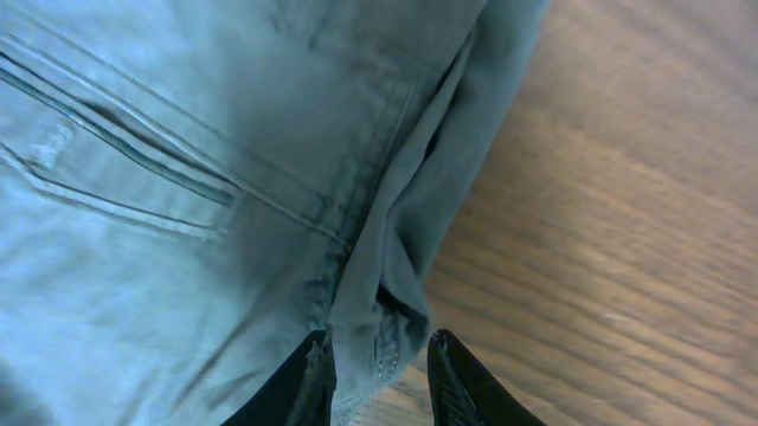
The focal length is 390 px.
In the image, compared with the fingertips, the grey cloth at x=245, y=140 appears higher.
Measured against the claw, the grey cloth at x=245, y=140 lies left.
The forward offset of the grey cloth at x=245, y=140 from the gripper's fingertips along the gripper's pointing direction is 8.0 cm.
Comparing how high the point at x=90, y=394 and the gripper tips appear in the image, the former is lower.
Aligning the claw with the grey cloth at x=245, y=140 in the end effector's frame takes 5.3 cm left and 3.1 cm up.
